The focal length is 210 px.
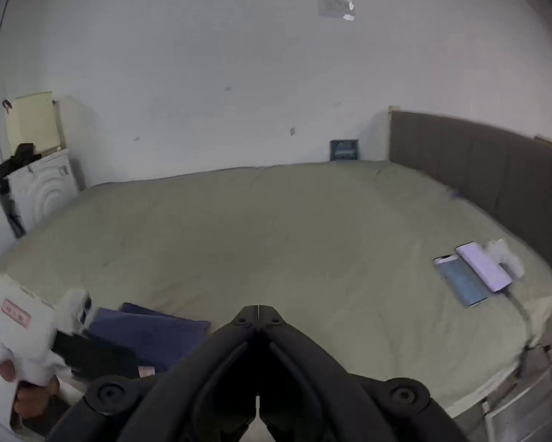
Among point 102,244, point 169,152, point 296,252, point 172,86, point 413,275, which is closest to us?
point 413,275

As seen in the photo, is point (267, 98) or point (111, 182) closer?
point (267, 98)

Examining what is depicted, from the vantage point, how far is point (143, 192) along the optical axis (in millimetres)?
977

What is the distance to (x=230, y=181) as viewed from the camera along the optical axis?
3.163 ft

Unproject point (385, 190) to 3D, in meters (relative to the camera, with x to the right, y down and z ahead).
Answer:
(0.391, -0.106, 0.695)

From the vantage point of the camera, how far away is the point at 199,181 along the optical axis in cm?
102.9

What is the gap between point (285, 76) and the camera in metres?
0.98

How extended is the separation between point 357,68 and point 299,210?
0.99 meters

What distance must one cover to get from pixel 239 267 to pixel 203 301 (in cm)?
10.8

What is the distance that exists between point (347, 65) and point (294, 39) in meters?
0.33

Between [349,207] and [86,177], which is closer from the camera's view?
[349,207]

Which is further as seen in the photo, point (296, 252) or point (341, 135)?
point (341, 135)

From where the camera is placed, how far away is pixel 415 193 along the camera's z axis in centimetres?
63.4

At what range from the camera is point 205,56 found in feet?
2.95

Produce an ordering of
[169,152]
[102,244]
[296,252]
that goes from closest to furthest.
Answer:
[296,252]
[102,244]
[169,152]

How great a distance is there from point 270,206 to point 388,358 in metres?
0.54

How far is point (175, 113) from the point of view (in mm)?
1044

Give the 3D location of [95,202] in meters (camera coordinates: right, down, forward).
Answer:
(-1.043, -0.101, 0.936)

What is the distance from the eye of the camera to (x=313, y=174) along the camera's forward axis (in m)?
0.94

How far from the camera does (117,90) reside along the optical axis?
92.6cm

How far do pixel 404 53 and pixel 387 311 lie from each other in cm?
144.9

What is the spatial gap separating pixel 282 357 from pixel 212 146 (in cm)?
124.7

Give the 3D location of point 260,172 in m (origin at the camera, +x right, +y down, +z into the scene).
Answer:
(-0.075, -0.245, 1.048)
